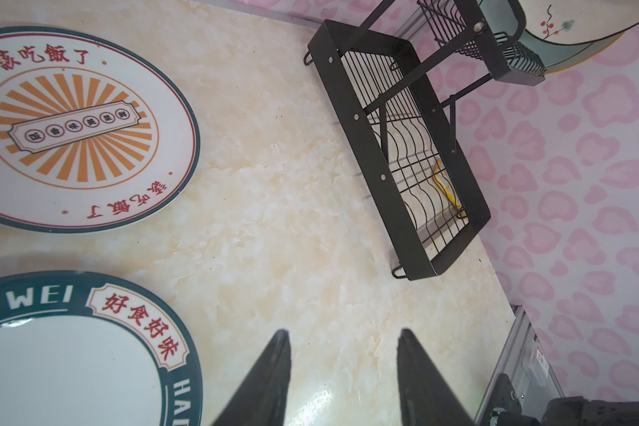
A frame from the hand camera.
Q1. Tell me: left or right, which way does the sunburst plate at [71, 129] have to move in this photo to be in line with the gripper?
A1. right

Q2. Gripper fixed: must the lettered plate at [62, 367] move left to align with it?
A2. No.

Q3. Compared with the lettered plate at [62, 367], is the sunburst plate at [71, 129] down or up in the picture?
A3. up

